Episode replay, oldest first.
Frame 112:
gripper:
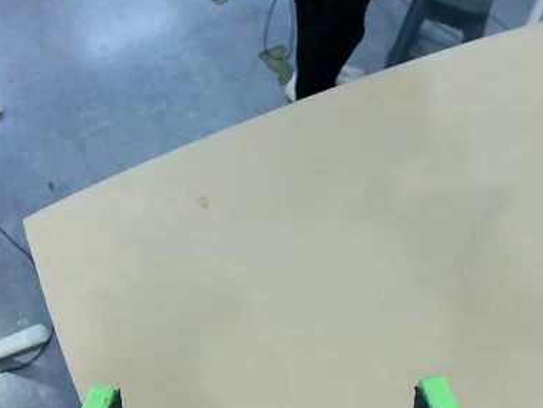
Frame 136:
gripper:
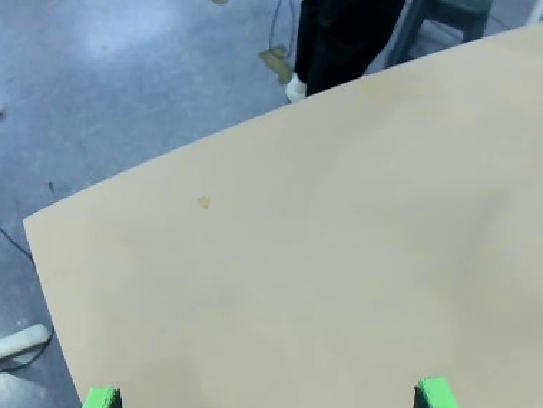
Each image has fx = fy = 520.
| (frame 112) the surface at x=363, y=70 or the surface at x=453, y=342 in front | The surface at x=453, y=342 |
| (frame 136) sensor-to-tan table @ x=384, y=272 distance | 687 mm |
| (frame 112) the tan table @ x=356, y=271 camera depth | 687 mm |
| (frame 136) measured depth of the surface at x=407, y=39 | 1843 mm |
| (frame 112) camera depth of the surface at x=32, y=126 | 1924 mm |
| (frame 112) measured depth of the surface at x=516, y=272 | 686 mm |
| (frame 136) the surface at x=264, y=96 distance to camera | 1965 mm |
